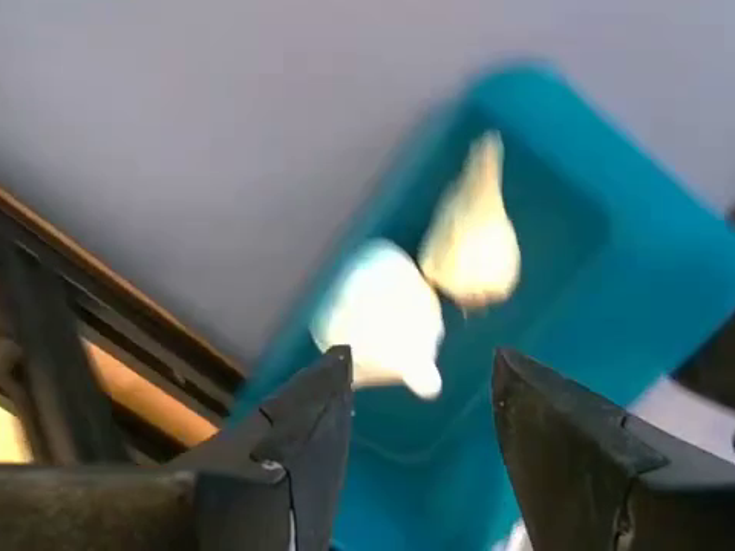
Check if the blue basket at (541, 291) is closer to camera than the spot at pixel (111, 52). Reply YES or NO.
NO.
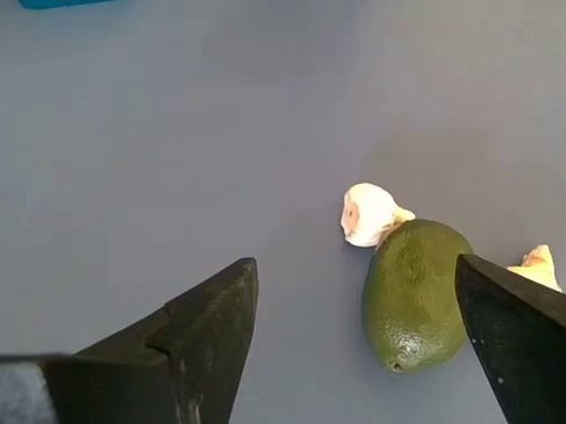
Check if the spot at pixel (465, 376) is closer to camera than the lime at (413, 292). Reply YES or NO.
NO.
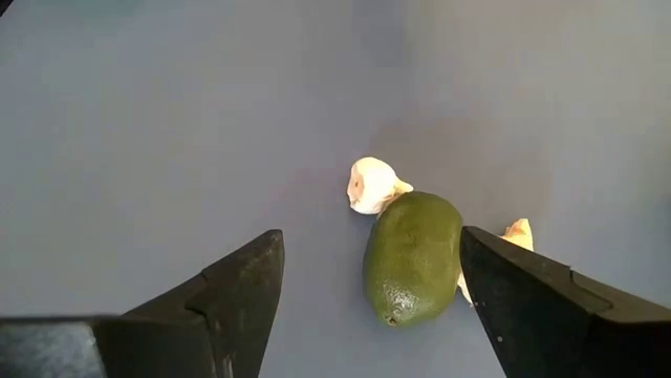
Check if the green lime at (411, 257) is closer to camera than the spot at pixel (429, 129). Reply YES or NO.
YES.
